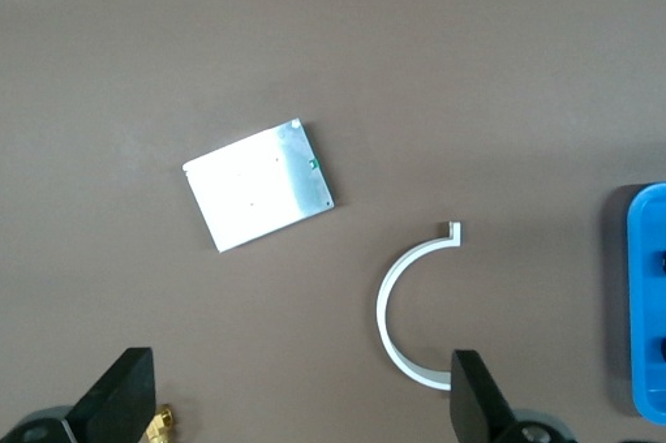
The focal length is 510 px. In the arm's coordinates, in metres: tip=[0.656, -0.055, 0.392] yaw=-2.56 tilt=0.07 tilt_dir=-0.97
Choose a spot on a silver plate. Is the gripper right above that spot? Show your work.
Silver plate: at (261, 184)
Where the gripper would land: (326, 234)
Offset right in the picture ≈ -0.065 m
Offset up in the picture ≈ 0.058 m
Picture right, in the arm's axes = (cos(yaw), sin(yaw)) = (cos(-2.56), sin(-2.56)) = (-0.836, -0.549)
Picture up, in the arm's axes = (-sin(yaw), cos(yaw)) = (0.549, -0.836)
Move = offset right * picture right + offset up * picture up = -0.065 * (-0.836, -0.549) + 0.058 * (0.549, -0.836) = (0.086, -0.013) m
Target = tip + move = (0.656, -0.055) + (0.086, -0.013) = (0.742, -0.068) m
Length of the move = sqrt(0.086^2 + (-0.013)^2) = 0.087 m
Lined up (within 0.02 m)? 0.087 >= 0.02, so no
